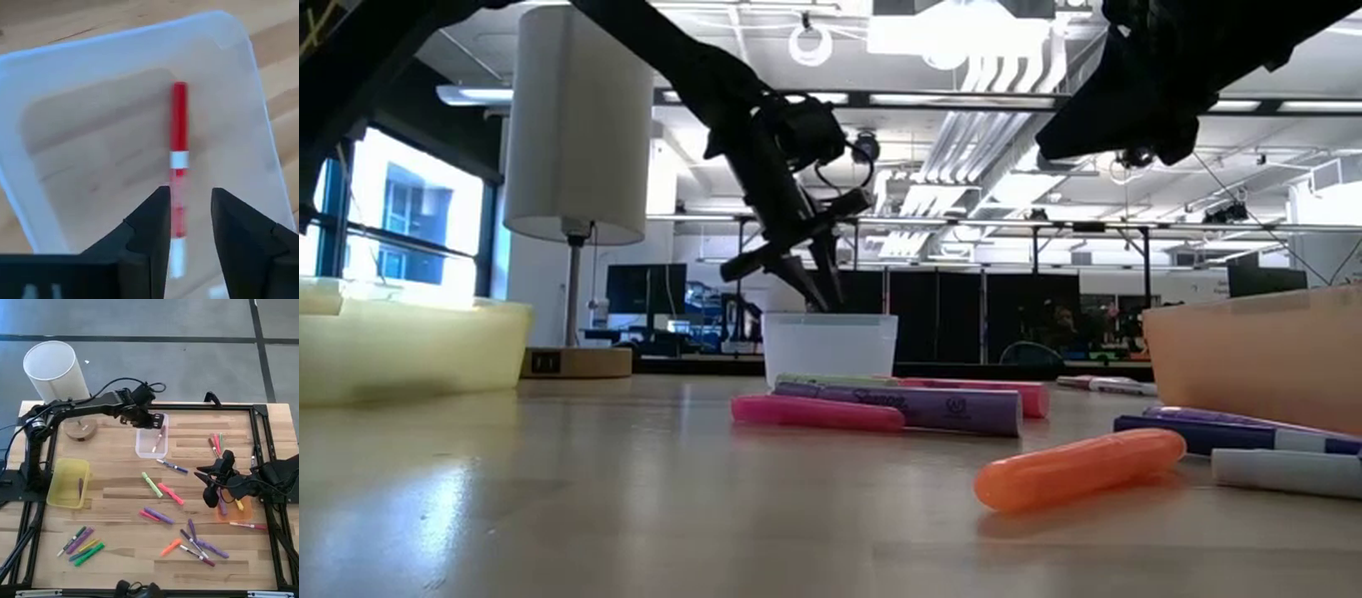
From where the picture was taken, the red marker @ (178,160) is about 7 in away.
